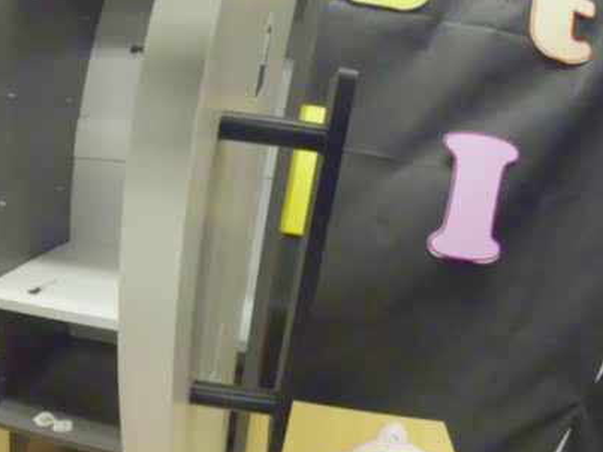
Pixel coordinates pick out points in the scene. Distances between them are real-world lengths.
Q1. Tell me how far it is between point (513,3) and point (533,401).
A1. About 1.05 metres apart.

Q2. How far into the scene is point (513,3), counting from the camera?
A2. Point (513,3) sits about 0.90 metres away.

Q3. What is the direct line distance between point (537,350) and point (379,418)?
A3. 0.41 metres or so.

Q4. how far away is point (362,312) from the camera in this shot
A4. Approximately 0.99 metres.

